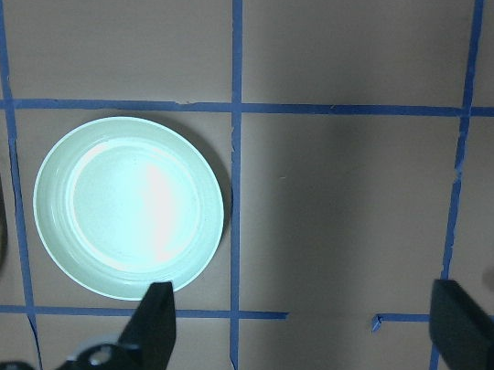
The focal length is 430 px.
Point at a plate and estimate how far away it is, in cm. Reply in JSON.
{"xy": [128, 201], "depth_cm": 46.3}
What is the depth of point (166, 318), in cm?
13.6
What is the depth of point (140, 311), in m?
0.124
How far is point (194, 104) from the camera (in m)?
0.443
